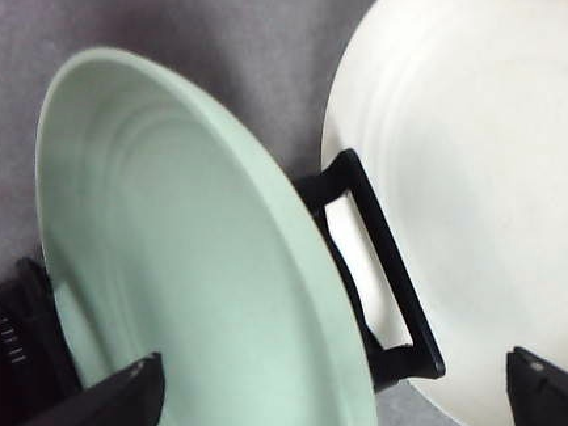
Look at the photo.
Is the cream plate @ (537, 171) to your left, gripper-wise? No.
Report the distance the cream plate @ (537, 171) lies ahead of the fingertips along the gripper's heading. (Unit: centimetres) About 12.6cm.
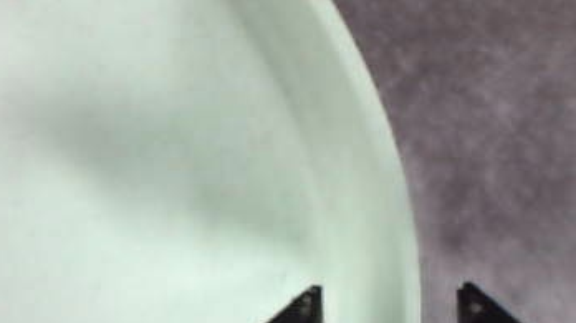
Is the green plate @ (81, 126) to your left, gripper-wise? Yes.
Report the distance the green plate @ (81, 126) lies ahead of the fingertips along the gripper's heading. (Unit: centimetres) About 3.4cm.
